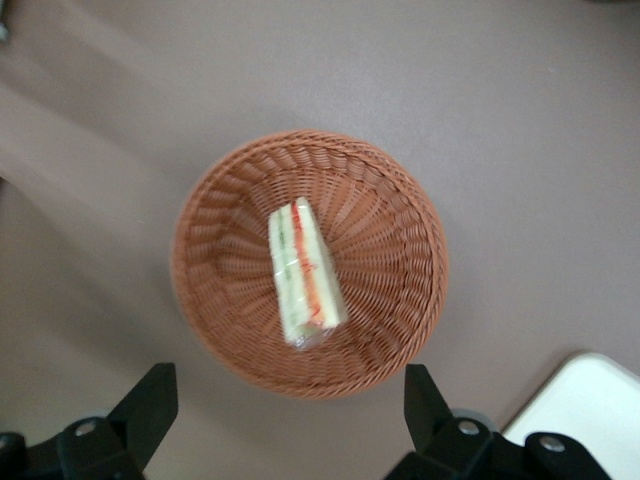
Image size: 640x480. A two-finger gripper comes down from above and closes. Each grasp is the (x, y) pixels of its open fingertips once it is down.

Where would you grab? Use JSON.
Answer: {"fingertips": [[271, 310], [341, 279]]}

